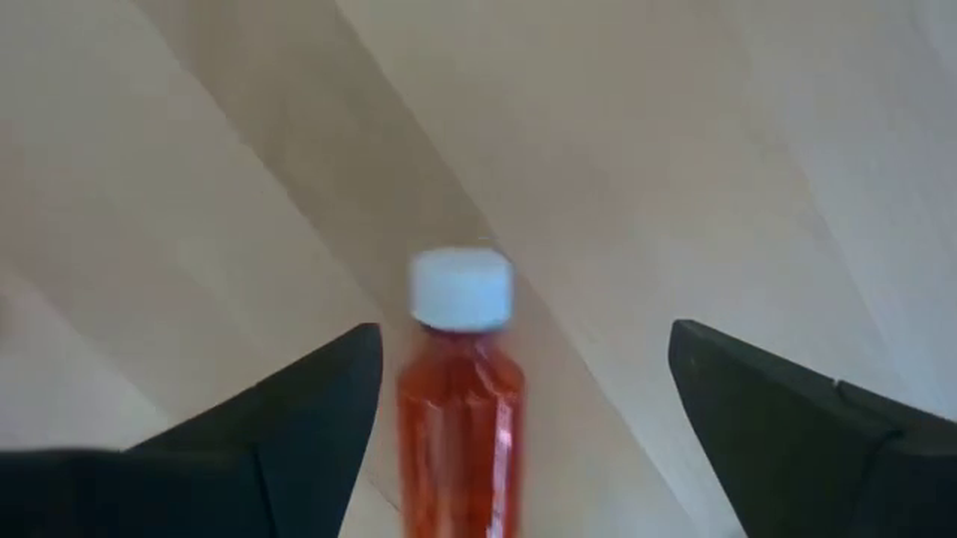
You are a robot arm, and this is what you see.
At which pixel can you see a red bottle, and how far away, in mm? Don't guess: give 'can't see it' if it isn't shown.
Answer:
459,402, 137 millimetres
